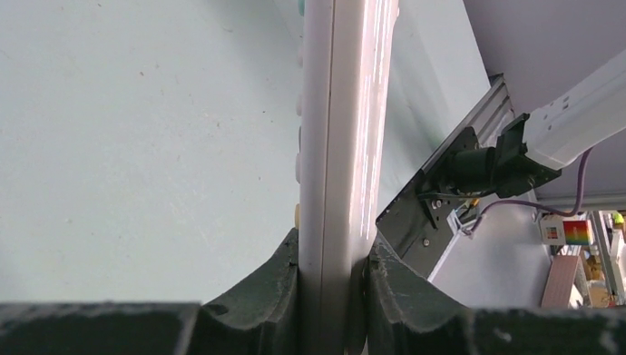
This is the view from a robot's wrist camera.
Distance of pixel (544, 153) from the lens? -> 42.7 cm
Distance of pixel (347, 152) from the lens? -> 9.1 cm
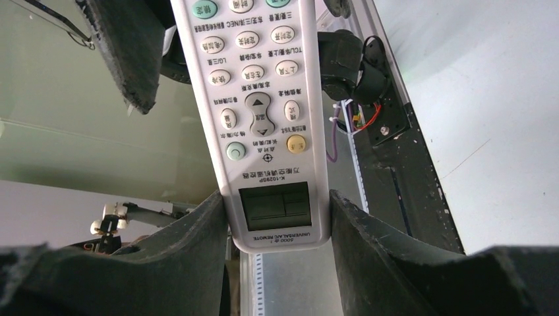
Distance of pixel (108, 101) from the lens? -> 127.6 cm
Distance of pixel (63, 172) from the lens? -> 153.6 cm
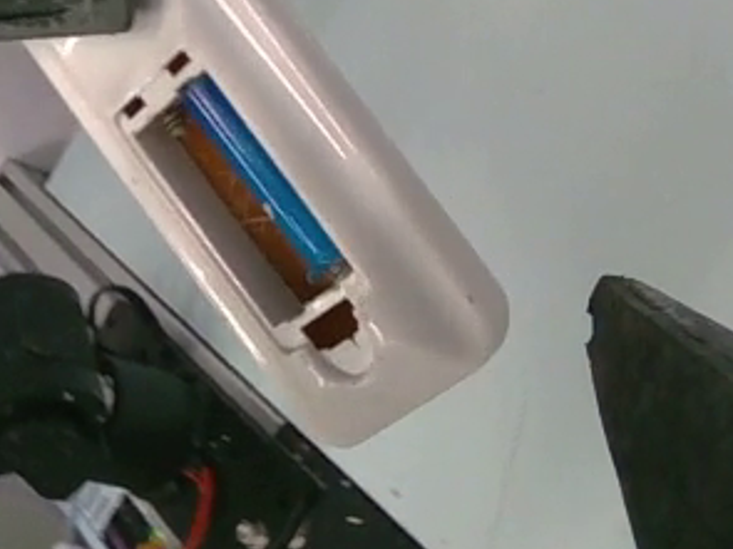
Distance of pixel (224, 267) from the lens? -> 19.9 cm
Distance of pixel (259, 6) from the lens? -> 18.7 cm
